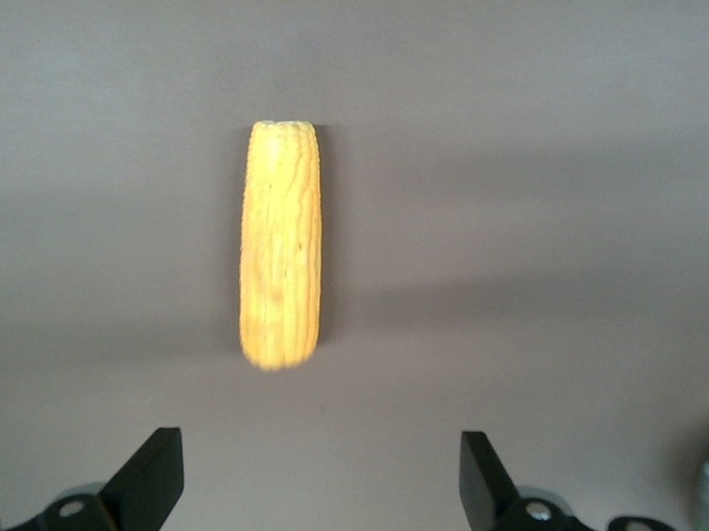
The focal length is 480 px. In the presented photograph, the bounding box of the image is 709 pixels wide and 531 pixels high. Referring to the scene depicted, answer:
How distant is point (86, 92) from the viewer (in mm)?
289

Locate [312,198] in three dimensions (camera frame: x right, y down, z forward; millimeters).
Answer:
(-24, -39, 279)

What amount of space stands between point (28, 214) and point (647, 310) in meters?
0.43

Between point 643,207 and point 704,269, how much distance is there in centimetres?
6.9

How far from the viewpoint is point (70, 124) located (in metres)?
0.29

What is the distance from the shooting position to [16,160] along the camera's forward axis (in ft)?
0.99

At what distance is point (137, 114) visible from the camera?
29.4 centimetres

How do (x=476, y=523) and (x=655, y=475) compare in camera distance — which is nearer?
(x=476, y=523)

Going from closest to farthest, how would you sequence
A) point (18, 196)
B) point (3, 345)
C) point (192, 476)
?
point (18, 196) < point (3, 345) < point (192, 476)

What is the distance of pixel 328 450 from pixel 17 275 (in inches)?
10.13

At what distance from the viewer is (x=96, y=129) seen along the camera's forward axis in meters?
0.30

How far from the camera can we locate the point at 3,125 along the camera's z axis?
0.29 m

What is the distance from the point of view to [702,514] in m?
0.38

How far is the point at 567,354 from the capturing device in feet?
1.15

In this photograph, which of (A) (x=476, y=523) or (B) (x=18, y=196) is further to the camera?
(B) (x=18, y=196)

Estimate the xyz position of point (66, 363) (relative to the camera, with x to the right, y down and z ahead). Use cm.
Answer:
(-21.1, 7.2, 34.4)

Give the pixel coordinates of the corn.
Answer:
(282, 262)

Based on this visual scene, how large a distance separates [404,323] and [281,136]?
157 millimetres
